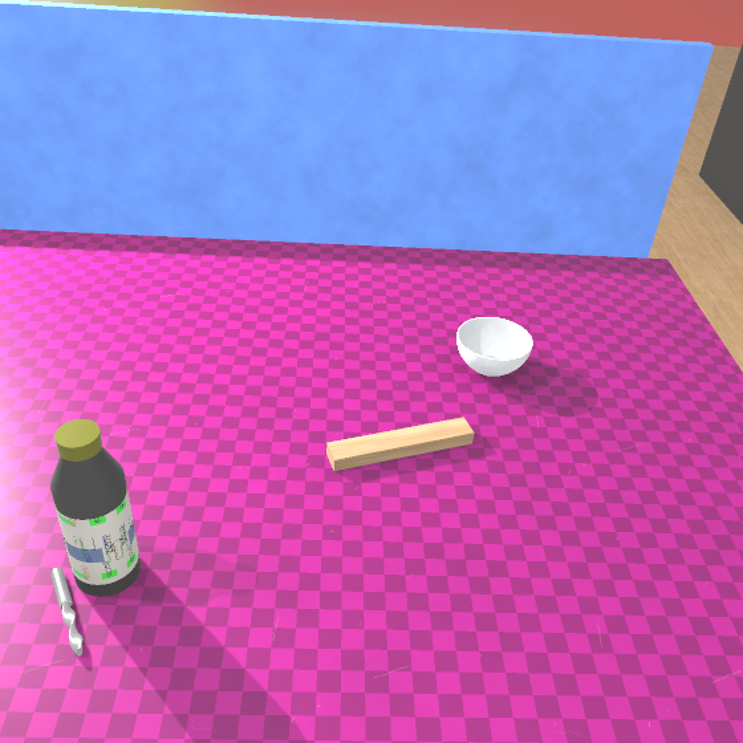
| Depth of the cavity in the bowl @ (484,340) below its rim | 4 cm |
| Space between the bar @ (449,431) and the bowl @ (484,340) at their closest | 7 cm |
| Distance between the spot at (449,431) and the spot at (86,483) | 36 cm |
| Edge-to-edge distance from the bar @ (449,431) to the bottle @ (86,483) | 19 cm |
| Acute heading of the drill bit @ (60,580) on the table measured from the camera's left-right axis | 61 degrees |
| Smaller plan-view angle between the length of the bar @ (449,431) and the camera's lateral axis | 19 degrees |
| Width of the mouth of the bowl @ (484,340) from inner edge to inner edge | 8 cm |
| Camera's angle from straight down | 53 degrees |
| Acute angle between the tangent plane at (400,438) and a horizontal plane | 0 degrees |
